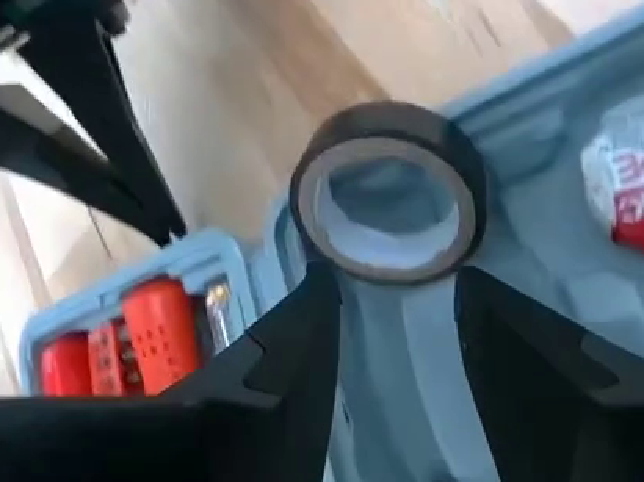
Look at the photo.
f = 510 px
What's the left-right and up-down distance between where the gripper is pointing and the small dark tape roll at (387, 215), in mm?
Left by 3 millimetres, up by 10 millimetres

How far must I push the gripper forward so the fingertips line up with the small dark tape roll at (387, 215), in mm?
20 millimetres

